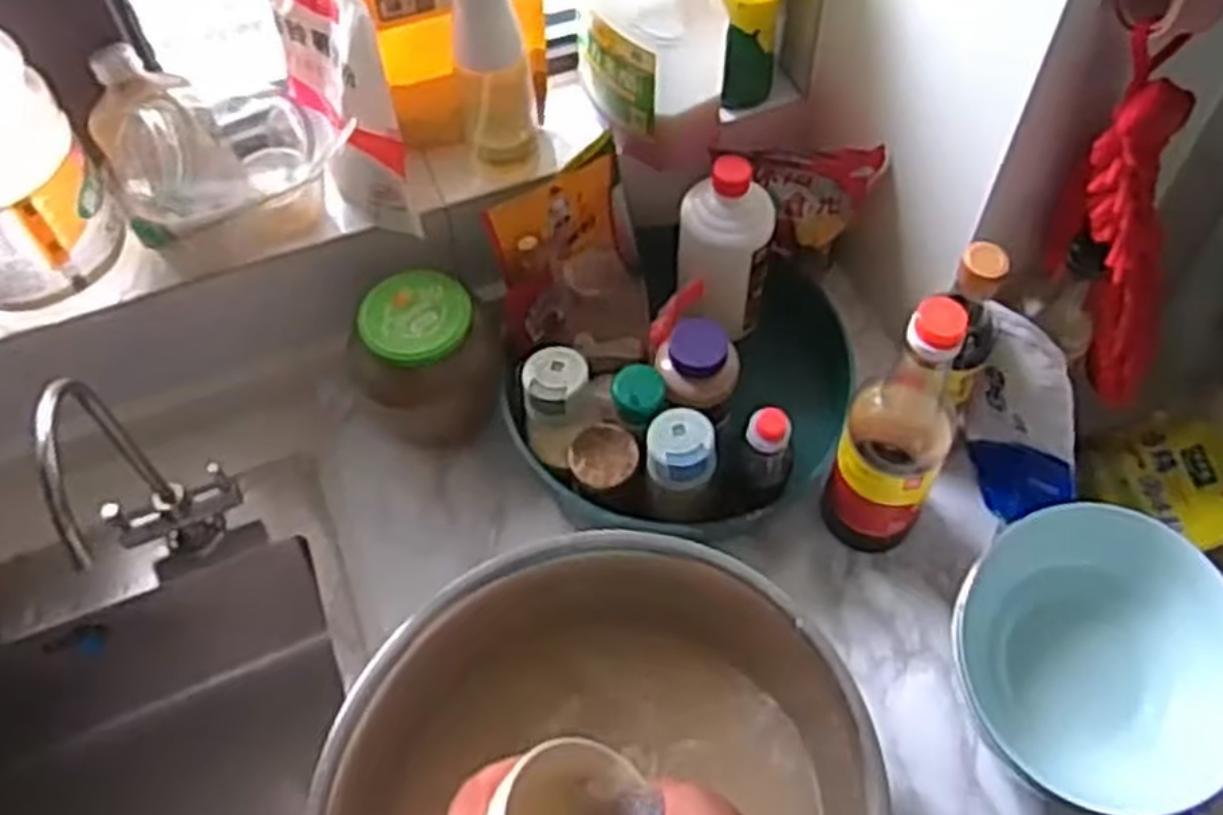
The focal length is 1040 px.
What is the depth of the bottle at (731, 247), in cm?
84.7
